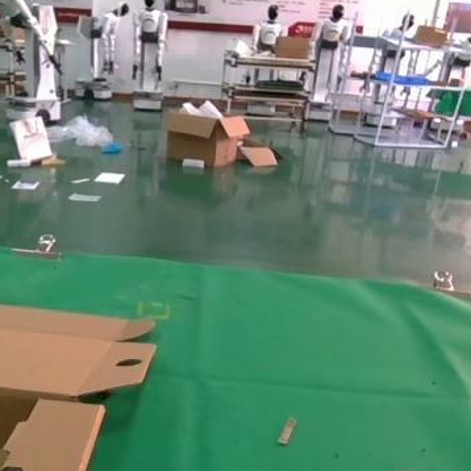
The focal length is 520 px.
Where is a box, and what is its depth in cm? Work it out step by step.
Position in the image: (207, 140)
Edge pixels: (167, 135), (238, 143)
Apparent size = sqrt((238 - 167)^2 + (143 - 135)^2) = 71 px
True size: about 57.5 cm
Distance from the camera = focal length * true size / apparent size = 520 * 57.5 / 71 = 421.1 cm
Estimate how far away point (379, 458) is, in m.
0.429
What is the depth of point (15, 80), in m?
5.365
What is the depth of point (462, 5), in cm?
508.7
